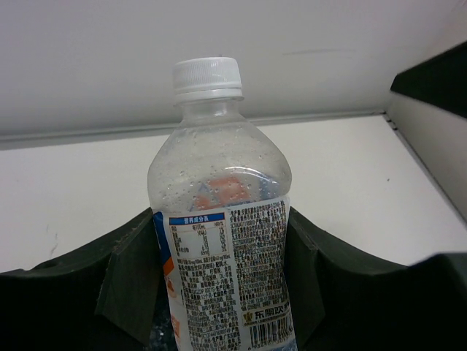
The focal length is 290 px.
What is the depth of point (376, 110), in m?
0.795
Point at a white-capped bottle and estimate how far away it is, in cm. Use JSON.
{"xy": [220, 178], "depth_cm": 11.4}
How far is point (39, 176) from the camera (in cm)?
50.7
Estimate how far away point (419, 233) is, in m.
0.546
